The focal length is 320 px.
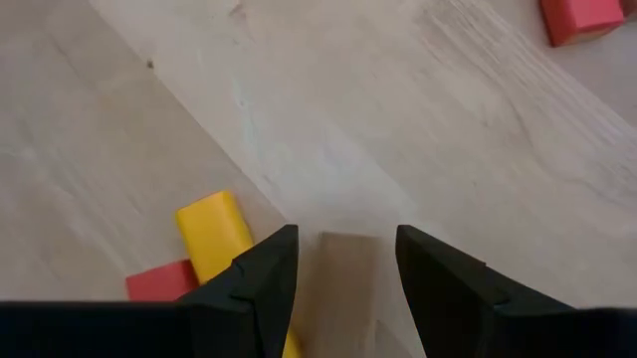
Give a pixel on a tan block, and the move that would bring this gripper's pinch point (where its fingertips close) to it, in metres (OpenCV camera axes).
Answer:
(346, 268), offset (0.001, 0.019, 0.028)

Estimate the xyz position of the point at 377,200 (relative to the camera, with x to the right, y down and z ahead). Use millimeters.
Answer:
(25, 9, 142)

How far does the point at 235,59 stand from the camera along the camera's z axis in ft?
0.509

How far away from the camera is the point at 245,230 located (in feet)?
0.438

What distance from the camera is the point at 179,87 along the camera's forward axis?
154 mm

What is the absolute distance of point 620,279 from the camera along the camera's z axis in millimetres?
132

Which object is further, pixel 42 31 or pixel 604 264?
pixel 42 31

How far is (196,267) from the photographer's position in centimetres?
12.6

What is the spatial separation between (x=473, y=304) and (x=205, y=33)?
0.530 feet

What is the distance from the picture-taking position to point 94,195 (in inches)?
5.81

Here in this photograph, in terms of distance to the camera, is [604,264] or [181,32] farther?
[181,32]

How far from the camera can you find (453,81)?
0.487ft

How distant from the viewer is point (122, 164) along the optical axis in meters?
0.149

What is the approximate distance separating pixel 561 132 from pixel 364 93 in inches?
3.53

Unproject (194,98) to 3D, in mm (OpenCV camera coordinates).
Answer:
(-60, -39, 153)

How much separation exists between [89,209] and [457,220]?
0.546 feet

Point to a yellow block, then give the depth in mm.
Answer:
[213, 231], 128 mm

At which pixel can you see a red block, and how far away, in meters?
[157,283], 0.127 meters

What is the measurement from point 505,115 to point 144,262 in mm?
175
